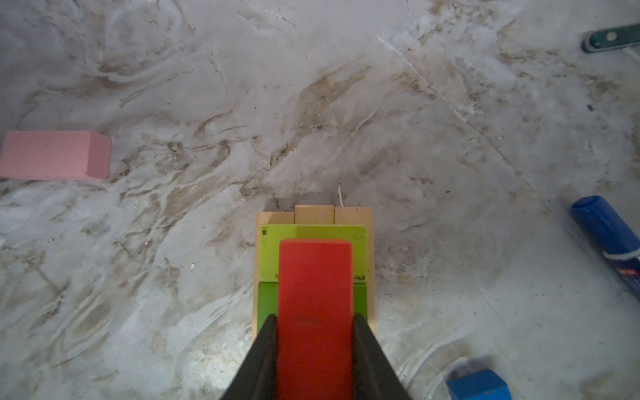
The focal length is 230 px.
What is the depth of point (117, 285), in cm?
15.4
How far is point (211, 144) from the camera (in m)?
0.16
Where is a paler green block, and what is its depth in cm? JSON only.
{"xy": [290, 231], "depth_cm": 12.6}
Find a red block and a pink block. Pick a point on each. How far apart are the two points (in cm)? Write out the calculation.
Red block: pixel (316, 261), depth: about 8.8 cm
Pink block: pixel (70, 157), depth: about 14.8 cm
Offset across the image: about 16.9 cm
Depth offset = 14.8 - 8.8 = 6.0 cm
Total distance = sqrt(offset across the image^2 + depth offset^2) = sqrt(16.9^2 + 6.0^2) = 17.9 cm
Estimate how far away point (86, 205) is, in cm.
16.0
